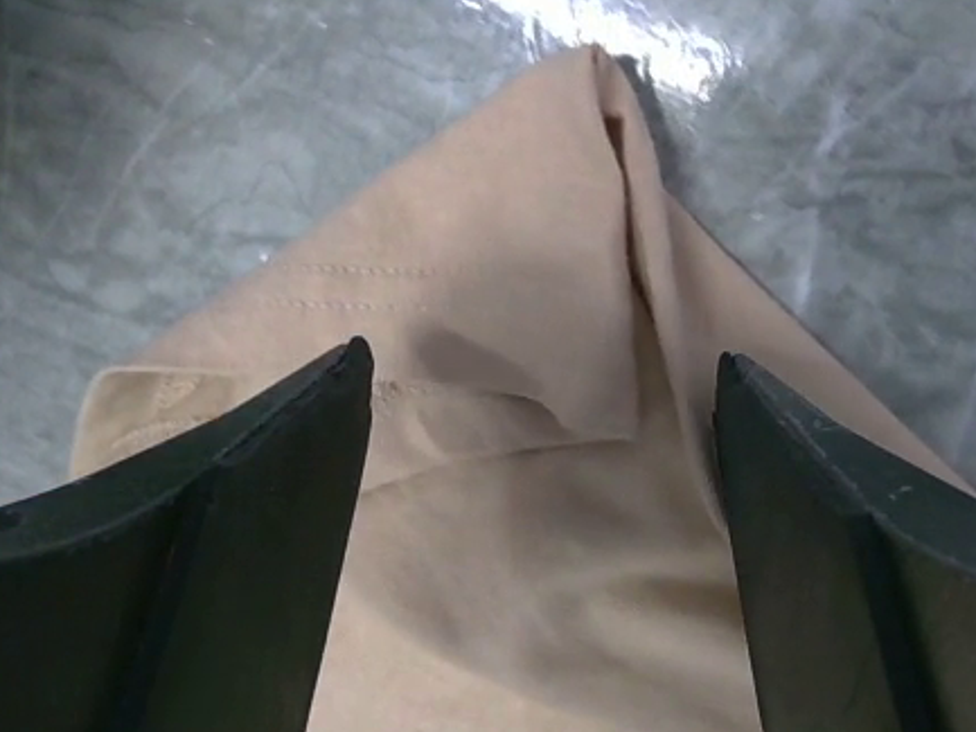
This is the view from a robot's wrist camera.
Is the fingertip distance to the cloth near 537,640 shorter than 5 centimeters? No
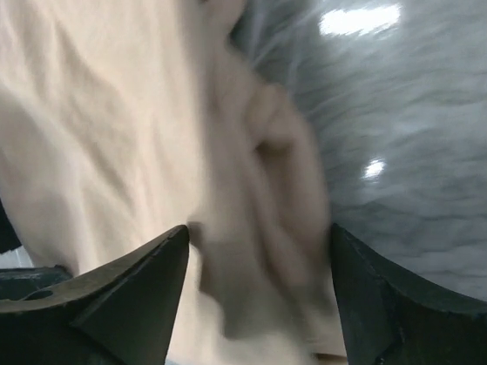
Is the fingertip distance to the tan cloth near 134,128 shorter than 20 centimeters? Yes
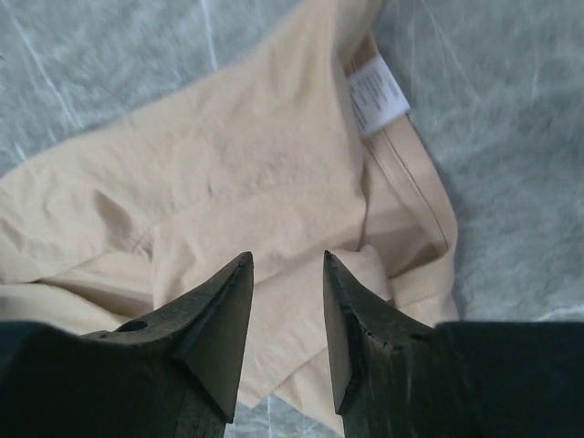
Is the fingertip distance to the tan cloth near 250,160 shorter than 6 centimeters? No
